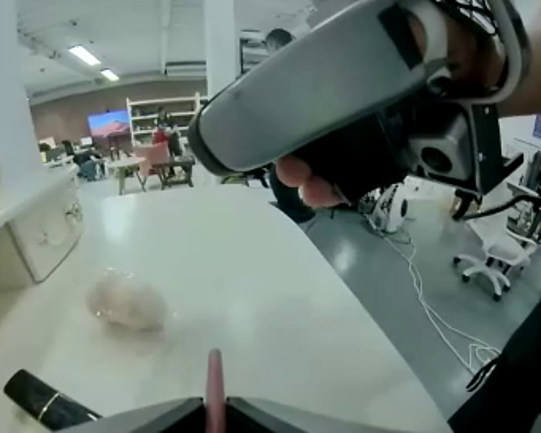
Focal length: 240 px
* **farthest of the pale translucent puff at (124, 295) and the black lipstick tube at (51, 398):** the pale translucent puff
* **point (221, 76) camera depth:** 208 cm
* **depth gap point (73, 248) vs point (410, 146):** 9 cm
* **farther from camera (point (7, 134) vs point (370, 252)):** point (370, 252)
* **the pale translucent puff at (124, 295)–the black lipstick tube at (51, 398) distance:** 8 cm
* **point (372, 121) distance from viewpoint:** 13 cm
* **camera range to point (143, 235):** 27 cm
